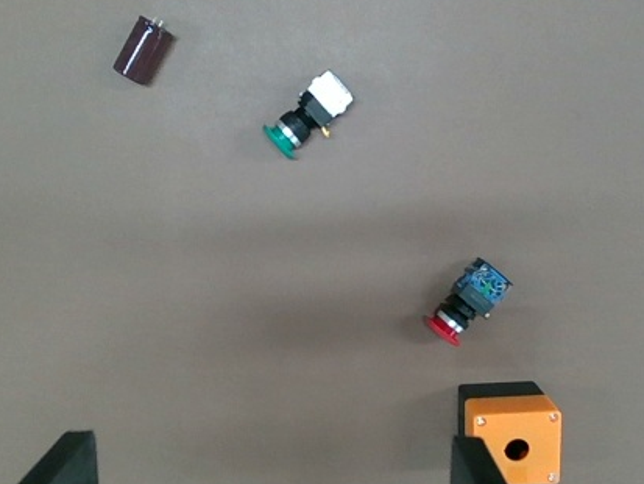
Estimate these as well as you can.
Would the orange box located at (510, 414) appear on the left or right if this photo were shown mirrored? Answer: left
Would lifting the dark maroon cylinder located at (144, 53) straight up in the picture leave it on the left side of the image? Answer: yes
